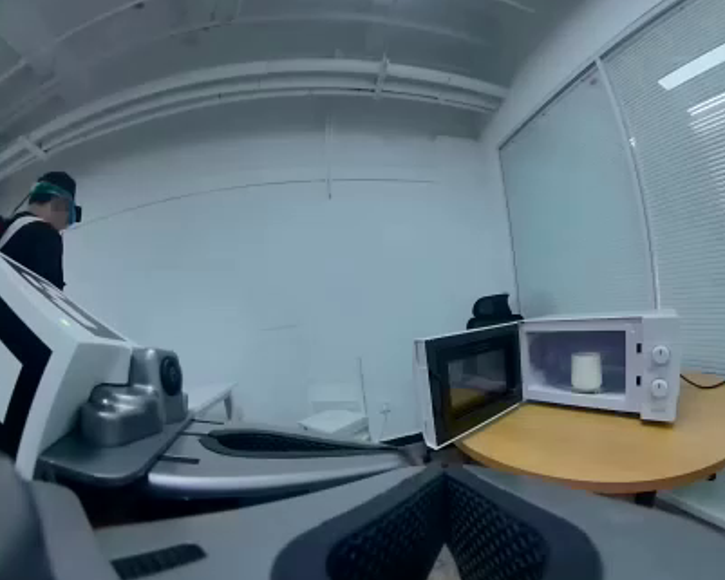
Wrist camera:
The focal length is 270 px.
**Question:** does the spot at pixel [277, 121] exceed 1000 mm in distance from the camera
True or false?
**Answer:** True.

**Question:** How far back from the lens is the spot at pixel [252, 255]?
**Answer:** 2182 mm.

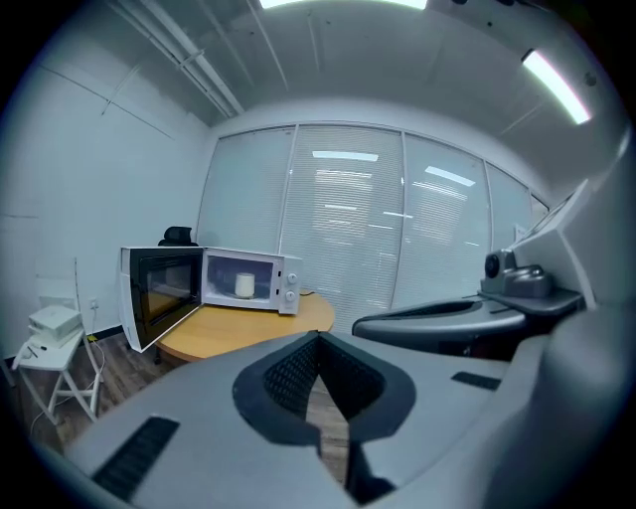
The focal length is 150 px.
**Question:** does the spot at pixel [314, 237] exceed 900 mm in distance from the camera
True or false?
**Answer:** True.

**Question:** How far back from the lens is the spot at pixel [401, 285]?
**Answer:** 1227 mm.

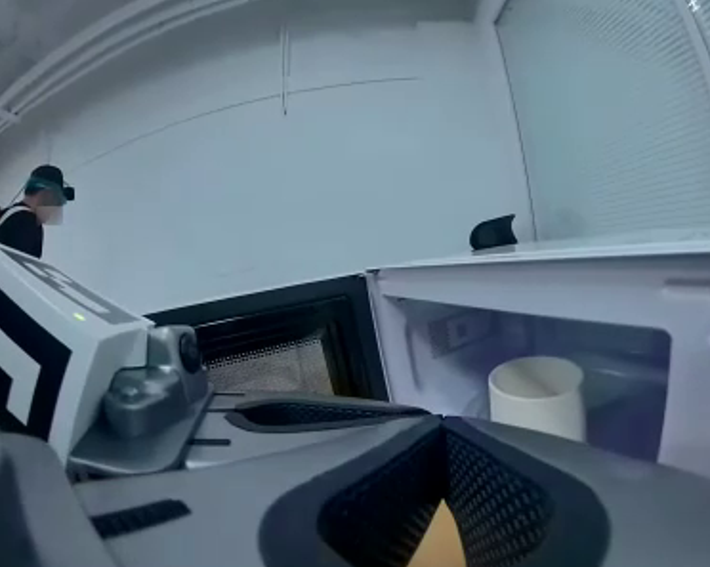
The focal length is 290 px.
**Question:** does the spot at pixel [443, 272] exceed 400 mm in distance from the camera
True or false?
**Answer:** False.

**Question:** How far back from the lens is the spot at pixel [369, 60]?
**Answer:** 1757 mm.

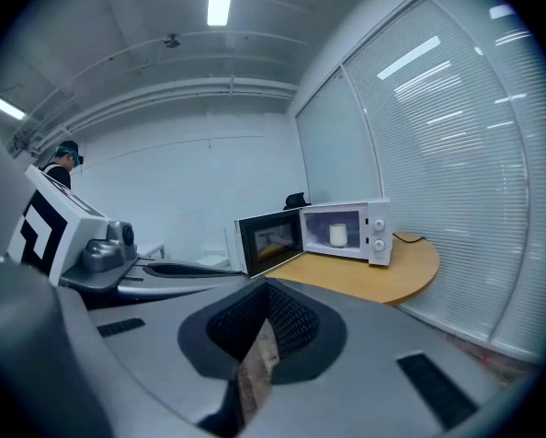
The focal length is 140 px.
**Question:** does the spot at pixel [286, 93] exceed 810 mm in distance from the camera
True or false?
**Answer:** True.

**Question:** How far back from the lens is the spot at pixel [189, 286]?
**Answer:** 80 mm.

